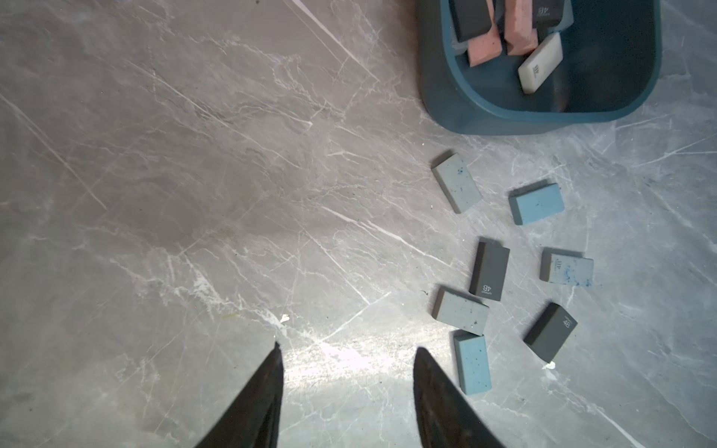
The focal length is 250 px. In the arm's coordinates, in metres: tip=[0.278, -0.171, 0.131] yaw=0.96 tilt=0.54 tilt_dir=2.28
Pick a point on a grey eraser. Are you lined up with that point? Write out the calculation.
Grey eraser: at (452, 173)
Spot straight below the gripper: (330, 291)
Error right in the picture ≈ 0.103 m
Error up in the picture ≈ 0.094 m
Picture right, in the arm's axes = (cos(yaw), sin(yaw)) = (cos(0.96), sin(0.96)) = (0.574, 0.819)
Picture up, in the arm's axes = (-sin(yaw), cos(yaw)) = (-0.819, 0.574)
Move = error right × picture right + error up × picture up = 0.103 × (0.574, 0.819) + 0.094 × (-0.819, 0.574) = (-0.018, 0.138) m
Target = tip + move = (0.278, -0.171) + (-0.018, 0.138) = (0.260, -0.033) m
Distance to move = √((-0.018)² + 0.138²) = 0.139 m
Lined up (within 0.02 m)? 0.139 ≥ 0.02, so no
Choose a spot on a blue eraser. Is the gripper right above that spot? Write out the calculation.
Blue eraser: at (539, 204)
Spot straight below the gripper: (330, 291)
Error right in the picture ≈ 0.186 m
Error up in the picture ≈ 0.069 m
Picture right, in the arm's axes = (cos(yaw), sin(yaw)) = (cos(0.96), sin(0.96)) = (0.574, 0.819)
Picture up, in the arm's axes = (-sin(yaw), cos(yaw)) = (-0.819, 0.574)
Move = error right × picture right + error up × picture up = 0.186 × (0.574, 0.819) + 0.069 × (-0.819, 0.574) = (0.050, 0.192) m
Target = tip + move = (0.278, -0.171) + (0.050, 0.192) = (0.328, 0.021) m
Distance to move = √(0.050² + 0.192²) = 0.198 m
Lined up (within 0.02 m)? 0.198 ≥ 0.02, so no
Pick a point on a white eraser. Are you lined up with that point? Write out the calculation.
White eraser: at (543, 59)
Spot straight below the gripper: (330, 291)
Error right in the picture ≈ 0.184 m
Error up in the picture ≈ 0.186 m
Picture right, in the arm's axes = (cos(yaw), sin(yaw)) = (cos(0.96), sin(0.96)) = (0.574, 0.819)
Picture up, in the arm's axes = (-sin(yaw), cos(yaw)) = (-0.819, 0.574)
Move = error right × picture right + error up × picture up = 0.184 × (0.574, 0.819) + 0.186 × (-0.819, 0.574) = (-0.047, 0.257) m
Target = tip + move = (0.278, -0.171) + (-0.047, 0.257) = (0.231, 0.086) m
Distance to move = √((-0.047)² + 0.257²) = 0.261 m
Lined up (within 0.02 m)? 0.261 ≥ 0.02, so no
